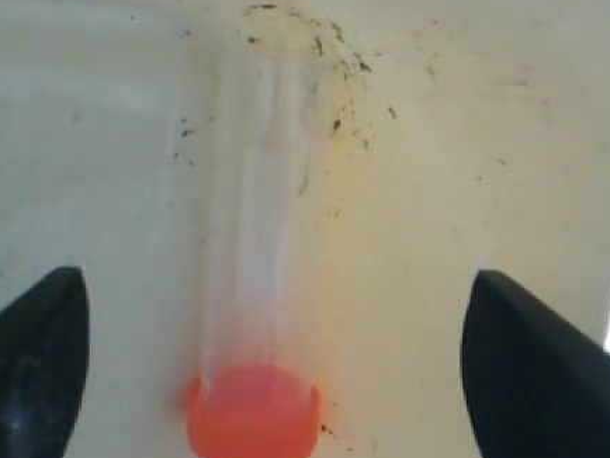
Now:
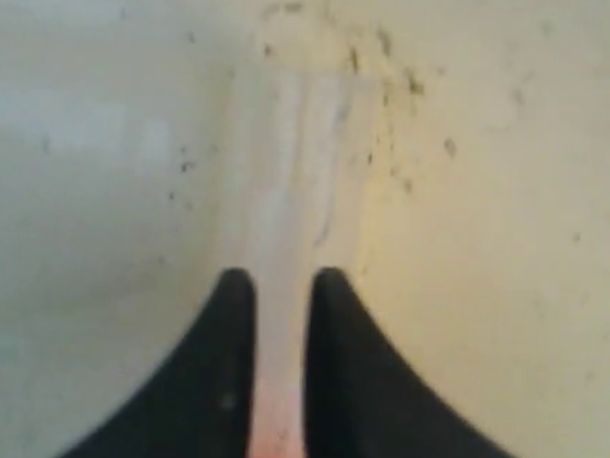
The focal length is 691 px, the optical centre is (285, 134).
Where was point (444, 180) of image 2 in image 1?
[387, 138]
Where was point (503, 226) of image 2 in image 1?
[427, 172]
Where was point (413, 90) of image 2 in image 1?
[363, 69]
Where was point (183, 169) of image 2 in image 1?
[184, 134]
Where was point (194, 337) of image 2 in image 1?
on the gripper
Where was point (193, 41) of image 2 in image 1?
[188, 34]
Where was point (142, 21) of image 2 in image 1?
[148, 20]
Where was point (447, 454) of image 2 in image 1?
on the gripper
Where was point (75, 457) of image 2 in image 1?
on the gripper
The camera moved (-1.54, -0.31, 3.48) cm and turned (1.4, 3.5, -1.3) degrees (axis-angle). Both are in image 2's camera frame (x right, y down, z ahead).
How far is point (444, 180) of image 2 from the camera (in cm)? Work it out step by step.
Match in image 1: (387, 138)
Lens distortion: small
Without the rotation = (387, 138) rotated by (-1.4, -3.5, 1.3) degrees = (344, 157)
Disparity in x = 344 - 444 = -100 px
Pixels from centre = 344 - 285 = 59 px
Depth = (focal length * move right - pixels from centre * move ahead) / disparity = (691 * (-1.54) - 59 * 3.48) / (-100) = (-1064.14 - 205.32) / (-100) = -1269.46 / (-100) = 12.7 cm
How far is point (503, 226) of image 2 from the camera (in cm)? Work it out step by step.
Match in image 1: (427, 172)
Lens distortion: small
Without the rotation = (427, 172) rotated by (-1.4, -3.5, 1.3) degrees = (383, 191)
Disparity in x = 383 - 503 = -120 px
Pixels from centre = 383 - 285 = 98 px
Depth = (focal length * move right - pixels from centre * move ahead) / disparity = (691 * (-1.54) - 98 * 3.48) / (-120) = (-1064.14 - 341.04) / (-120) = -1405.18 / (-120) = 11.7 cm
